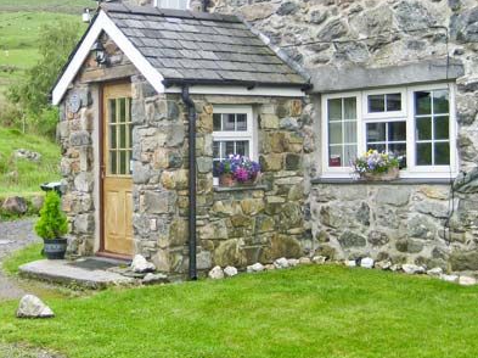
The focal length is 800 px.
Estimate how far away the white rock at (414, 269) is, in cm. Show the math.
Edges: (401, 268), (424, 269)
Real span ≈ 32.6 cm
Span in pixels = sqrt((424 - 401)^2 + (269 - 268)^2) = 23 px
Distance = focal length * real span / span in pixels = 800 * 32.6 / 23 = 1133.9 cm
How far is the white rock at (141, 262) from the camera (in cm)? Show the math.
Edges: (129, 267), (155, 267)
Real span ≈ 35.3 cm
Span in pixels = 155 - 129 = 26 px
Distance = focal length * real span / span in pixels = 800 * 35.3 / 26 = 1086.2 cm
